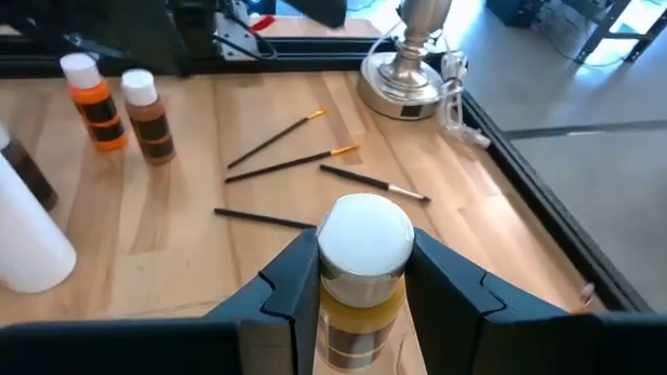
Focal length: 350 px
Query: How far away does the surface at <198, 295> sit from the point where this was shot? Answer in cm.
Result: approx. 29.9 centimeters
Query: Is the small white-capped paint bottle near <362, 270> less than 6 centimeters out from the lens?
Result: no
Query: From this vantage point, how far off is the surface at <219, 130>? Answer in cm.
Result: approx. 43.8 centimeters
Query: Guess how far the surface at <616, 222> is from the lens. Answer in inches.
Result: approx. 64.0 inches
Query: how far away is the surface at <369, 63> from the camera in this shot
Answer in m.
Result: approx. 0.518 meters
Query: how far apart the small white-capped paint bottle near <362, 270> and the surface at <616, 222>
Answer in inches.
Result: approx. 80.0 inches
